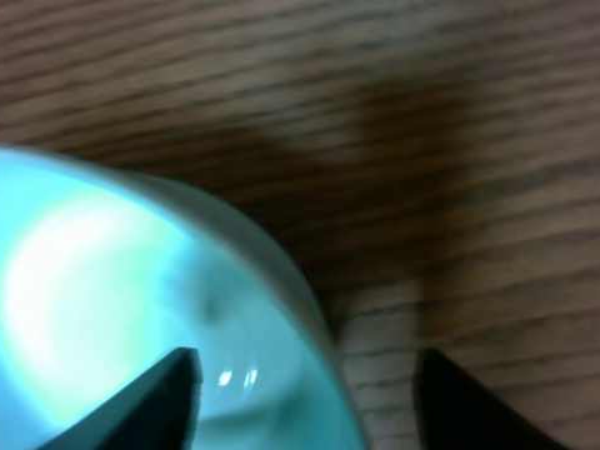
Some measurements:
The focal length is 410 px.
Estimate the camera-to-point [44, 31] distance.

0.101 meters

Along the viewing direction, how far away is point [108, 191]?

0.098 meters

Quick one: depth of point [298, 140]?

0.101 meters

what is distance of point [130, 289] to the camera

0.103 meters

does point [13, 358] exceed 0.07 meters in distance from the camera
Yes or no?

yes

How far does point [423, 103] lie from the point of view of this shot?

0.095 meters

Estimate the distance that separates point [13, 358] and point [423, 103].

0.125 meters

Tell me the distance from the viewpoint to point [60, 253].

0.103 meters

